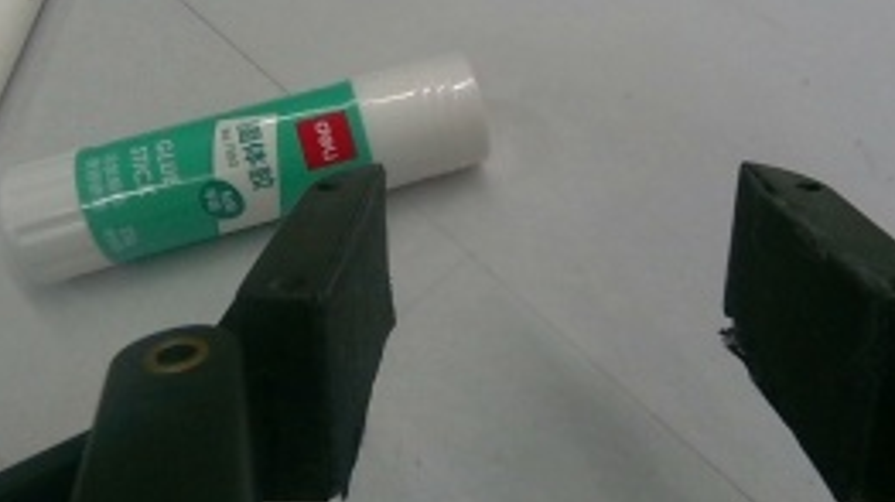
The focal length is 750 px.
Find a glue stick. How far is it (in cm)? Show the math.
Position in the image: (104, 206)
Edges: (4, 231), (480, 106)
Apparent size = √((480 − 4)² + (231 − 106)²) = 492 px
Physical size ≈ 9.7 cm
Distance = focal length × physical size ÷ apparent size = 750 × 9.7 ÷ 492 = 14.8 cm
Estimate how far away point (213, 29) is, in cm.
20.6
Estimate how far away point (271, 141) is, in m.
0.15
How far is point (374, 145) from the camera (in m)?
0.15
